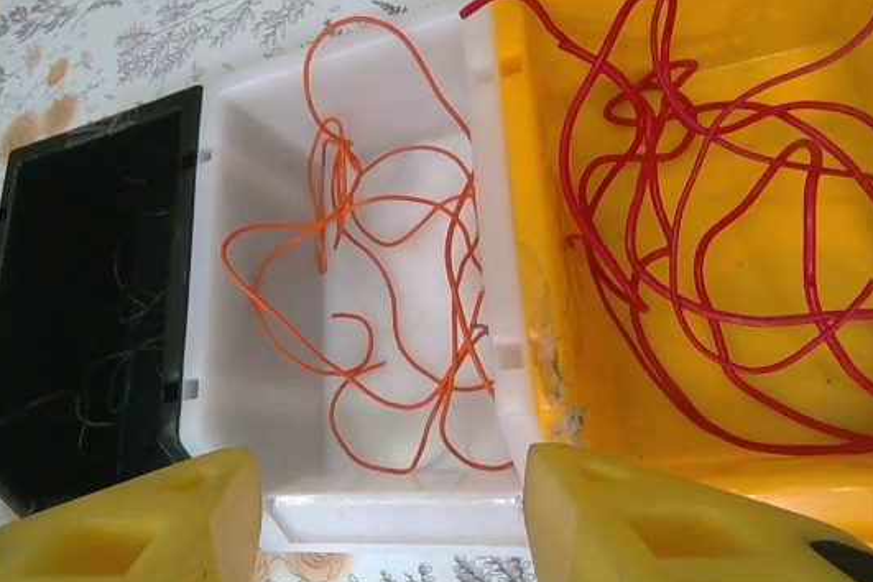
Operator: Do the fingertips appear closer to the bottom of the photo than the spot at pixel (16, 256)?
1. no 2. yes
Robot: 2
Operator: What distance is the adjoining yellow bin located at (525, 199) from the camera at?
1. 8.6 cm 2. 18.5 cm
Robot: 2
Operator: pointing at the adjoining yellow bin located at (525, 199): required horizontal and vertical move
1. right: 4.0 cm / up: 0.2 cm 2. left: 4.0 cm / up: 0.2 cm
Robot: 1
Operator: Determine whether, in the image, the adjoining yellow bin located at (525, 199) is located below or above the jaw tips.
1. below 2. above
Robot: 2
